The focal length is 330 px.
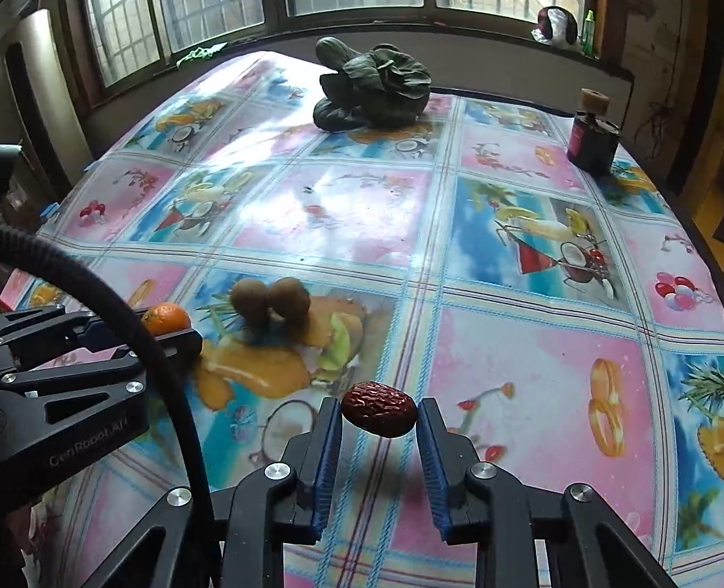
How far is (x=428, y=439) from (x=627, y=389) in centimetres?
12.7

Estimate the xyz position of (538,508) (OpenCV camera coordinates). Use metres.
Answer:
(0.043, 0.051, 0.059)

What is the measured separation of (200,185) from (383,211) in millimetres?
203

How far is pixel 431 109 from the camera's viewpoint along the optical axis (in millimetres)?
400

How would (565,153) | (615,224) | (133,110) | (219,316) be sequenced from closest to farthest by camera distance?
(219,316) < (615,224) < (565,153) < (133,110)

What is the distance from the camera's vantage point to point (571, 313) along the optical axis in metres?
0.162

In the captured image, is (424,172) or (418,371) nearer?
(418,371)

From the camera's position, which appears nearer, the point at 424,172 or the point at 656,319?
the point at 656,319

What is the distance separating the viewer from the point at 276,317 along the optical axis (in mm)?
177

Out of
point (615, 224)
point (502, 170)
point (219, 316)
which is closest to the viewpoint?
point (219, 316)

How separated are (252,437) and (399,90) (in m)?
0.390

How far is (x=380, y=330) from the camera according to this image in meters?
0.167

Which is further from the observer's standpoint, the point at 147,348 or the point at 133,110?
the point at 133,110

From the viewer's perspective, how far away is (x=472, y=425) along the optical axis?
129mm

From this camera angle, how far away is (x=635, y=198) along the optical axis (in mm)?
244

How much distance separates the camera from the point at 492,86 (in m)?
0.944

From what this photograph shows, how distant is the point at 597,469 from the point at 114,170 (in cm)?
54.5

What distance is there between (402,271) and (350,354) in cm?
6.3

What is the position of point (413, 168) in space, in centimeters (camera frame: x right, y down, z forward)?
(4.5, -11.2, 27.6)

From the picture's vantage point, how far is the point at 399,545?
3.86 inches

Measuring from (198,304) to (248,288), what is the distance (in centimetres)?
4.9

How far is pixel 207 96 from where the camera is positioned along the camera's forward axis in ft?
1.278

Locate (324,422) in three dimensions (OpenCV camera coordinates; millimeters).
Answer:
(-12, 40, 97)
